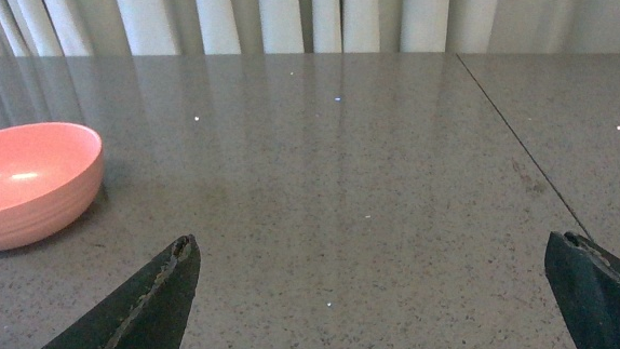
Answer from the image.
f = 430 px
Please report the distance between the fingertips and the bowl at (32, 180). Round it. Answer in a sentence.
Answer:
The straight-line distance between the gripper tips and the bowl at (32, 180) is 38 cm.
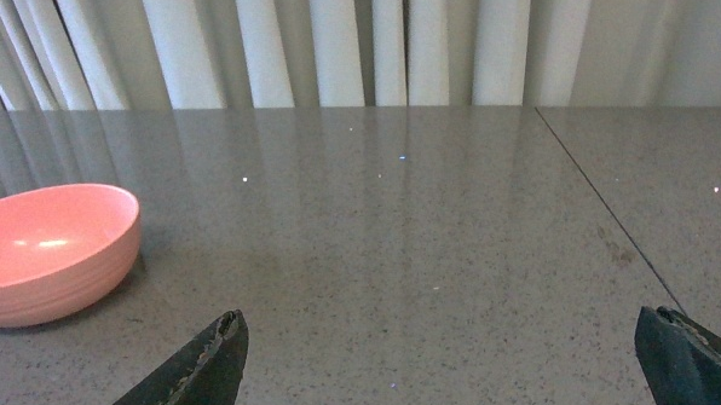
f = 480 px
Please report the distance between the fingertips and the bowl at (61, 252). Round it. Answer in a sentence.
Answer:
The straight-line distance between the gripper tips and the bowl at (61, 252) is 38 cm.
